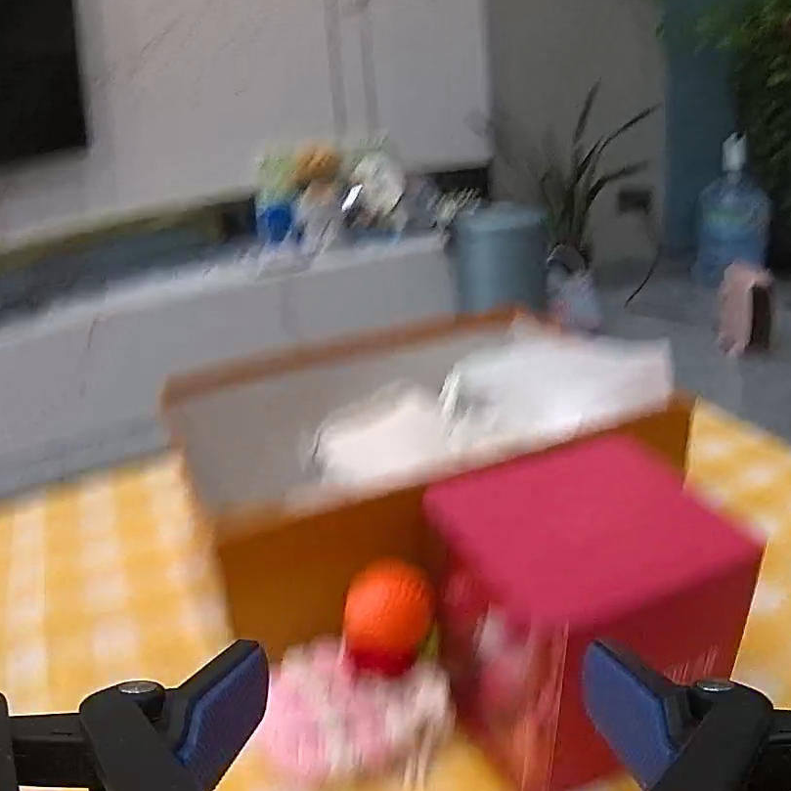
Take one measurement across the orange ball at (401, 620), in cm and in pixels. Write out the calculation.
Real span ≈ 4.4 cm
Edge pixels: (344, 609), (433, 627)
Span in pixels = √((433 - 344)² + (627 - 609)²) = 91 px
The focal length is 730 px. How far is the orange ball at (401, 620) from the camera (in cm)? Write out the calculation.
Depth = focal length × real span / span in pixels = 730 × 4.4 / 91 = 35.3 cm
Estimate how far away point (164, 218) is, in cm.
183.9
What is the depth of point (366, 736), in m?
0.335
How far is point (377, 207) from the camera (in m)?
1.980
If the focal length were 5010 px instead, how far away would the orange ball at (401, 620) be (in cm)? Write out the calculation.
Depth = focal length × real span / span in pixels = 5010 × 4.4 / 91 = 242.2 cm
